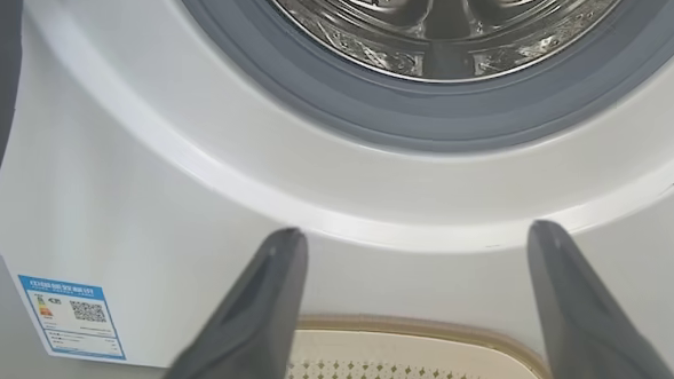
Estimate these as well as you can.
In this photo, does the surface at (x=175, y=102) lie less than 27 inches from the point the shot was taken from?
yes

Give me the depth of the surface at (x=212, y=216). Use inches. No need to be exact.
16 inches

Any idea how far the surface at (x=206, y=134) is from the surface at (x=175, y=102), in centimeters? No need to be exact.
3 centimeters

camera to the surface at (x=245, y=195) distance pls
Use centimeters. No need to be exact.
40 centimeters

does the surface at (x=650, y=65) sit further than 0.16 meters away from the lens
yes

